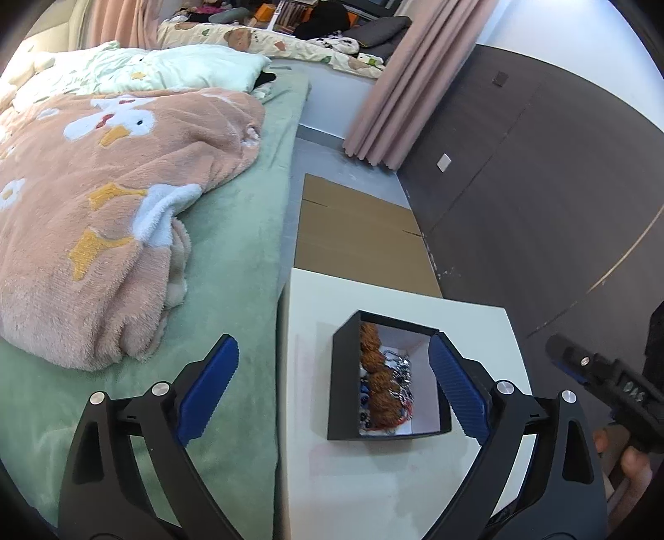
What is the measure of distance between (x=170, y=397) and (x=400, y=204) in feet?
5.064

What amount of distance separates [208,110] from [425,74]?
1.332 m

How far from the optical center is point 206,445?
15.5cm

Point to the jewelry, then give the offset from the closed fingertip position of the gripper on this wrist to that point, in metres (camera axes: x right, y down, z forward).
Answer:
(384, 384), offset (0.043, 0.063, 0.063)

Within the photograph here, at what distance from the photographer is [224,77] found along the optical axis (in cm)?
47.9

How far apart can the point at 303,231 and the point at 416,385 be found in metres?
0.829

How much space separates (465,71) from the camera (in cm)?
108.2

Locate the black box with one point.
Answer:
(342, 374)

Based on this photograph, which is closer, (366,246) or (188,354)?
(188,354)

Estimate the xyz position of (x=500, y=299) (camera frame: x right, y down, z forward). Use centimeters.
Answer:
(61.9, 12.0, 78.8)

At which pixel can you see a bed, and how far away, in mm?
[245, 216], 333 mm

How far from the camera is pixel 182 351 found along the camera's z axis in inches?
7.76

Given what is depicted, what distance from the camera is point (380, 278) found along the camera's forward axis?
1.008 metres

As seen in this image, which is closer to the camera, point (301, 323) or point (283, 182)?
point (301, 323)

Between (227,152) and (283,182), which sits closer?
(227,152)

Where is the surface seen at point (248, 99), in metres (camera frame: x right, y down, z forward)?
(-0.180, -0.358, 0.440)

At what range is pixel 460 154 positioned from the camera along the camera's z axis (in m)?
1.125

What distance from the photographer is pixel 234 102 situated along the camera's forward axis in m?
0.407

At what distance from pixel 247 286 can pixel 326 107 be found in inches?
60.12

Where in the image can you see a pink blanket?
(112, 208)

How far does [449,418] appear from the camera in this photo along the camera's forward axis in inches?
7.56
